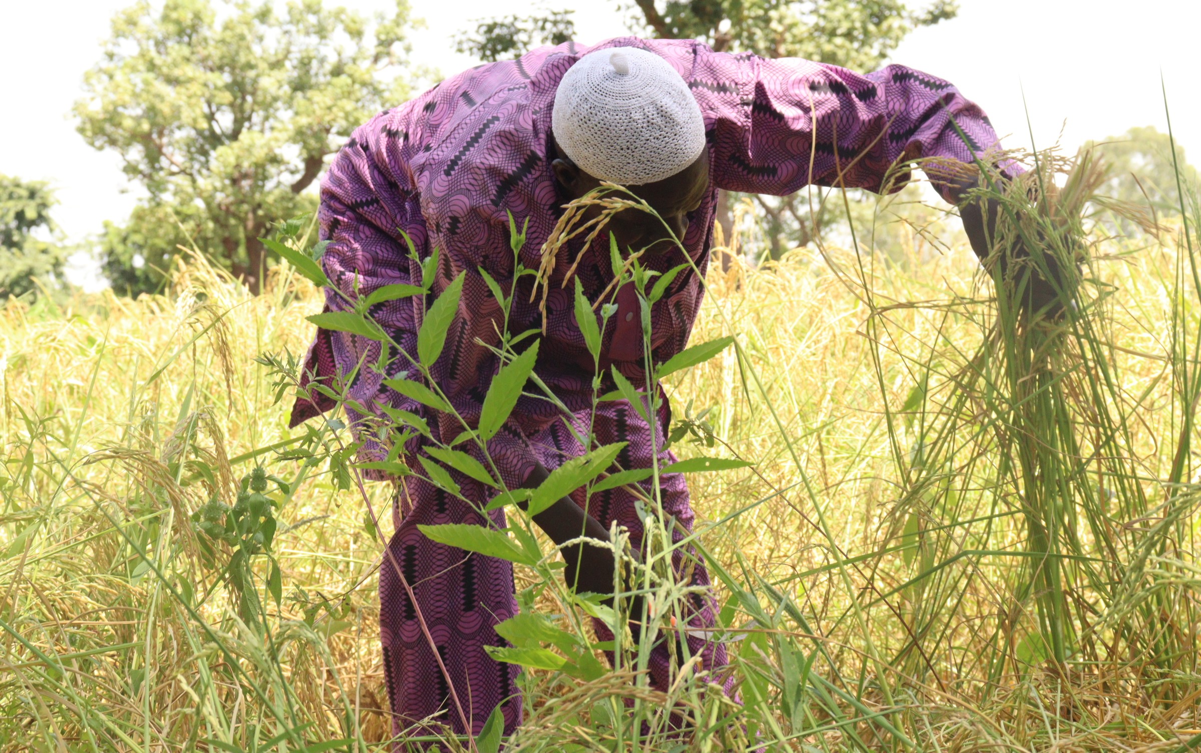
Width-wise, the bent-over farmer comes in at fifty-four centimetres.
From the image, the width of the white crocheted cap is estimated at eighteen centimetres.
From the lens, the white crocheted cap is about one hundred fifty-six centimetres away.
At its longest, the broad green leaf near (477, 541) measures roughly eleven centimetres.
Ranking the purple patterned trousers and the broad green leaf near (477, 541) by depth, the farther comes out as the purple patterned trousers.
